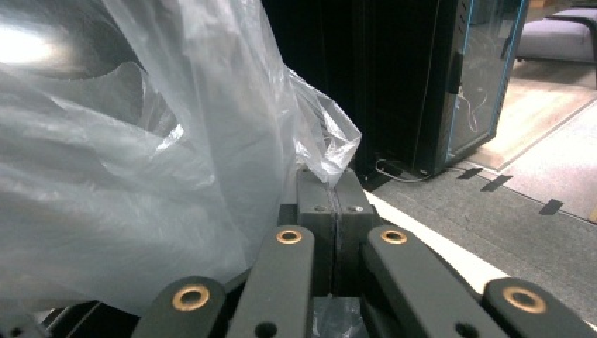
The camera is separated from the spot at column 363, row 100 by 1.6 m.
Of the spot at column 309, row 257 and the spot at column 593, row 203, the camera is farther from the spot at column 593, row 203.
Checking the spot at column 570, row 117 against the spot at column 531, row 151, the farther from the camera turns out to be the spot at column 570, row 117.
The actual distance between the spot at column 531, row 151 and the spot at column 593, row 203 is close to 0.5 m.
